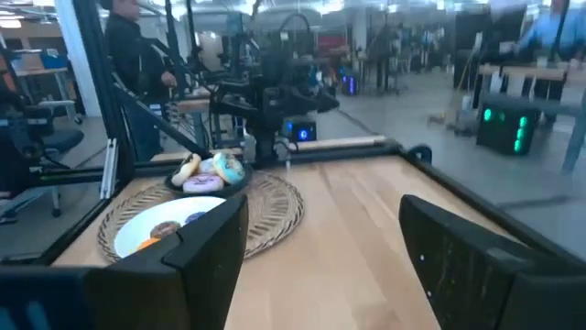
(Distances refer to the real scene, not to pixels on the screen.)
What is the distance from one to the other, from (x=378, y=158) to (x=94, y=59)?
0.74m

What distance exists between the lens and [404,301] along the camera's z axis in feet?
1.17

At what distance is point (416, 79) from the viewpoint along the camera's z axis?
5057 mm

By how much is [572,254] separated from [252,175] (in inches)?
23.30

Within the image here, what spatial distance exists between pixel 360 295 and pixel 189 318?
0.35 m

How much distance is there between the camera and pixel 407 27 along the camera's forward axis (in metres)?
4.81

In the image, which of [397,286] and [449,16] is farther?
[449,16]

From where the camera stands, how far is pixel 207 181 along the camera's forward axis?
63.1 cm

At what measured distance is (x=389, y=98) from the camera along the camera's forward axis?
516.7 cm

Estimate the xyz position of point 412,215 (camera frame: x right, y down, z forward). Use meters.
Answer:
(0.039, 0.017, 0.096)

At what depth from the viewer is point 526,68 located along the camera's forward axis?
308.3 cm

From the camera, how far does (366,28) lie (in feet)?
15.95

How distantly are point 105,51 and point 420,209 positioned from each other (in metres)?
0.81

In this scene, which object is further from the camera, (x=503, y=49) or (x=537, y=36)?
(x=503, y=49)

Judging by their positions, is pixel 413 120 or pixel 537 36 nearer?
pixel 537 36

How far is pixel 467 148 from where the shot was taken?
11.586 ft

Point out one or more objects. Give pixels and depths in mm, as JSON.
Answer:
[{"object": "white plate", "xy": [137, 233], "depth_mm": 493}, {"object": "donuts", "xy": [210, 171], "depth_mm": 671}]

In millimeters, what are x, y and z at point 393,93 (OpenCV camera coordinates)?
(1777, -1251, 5210)
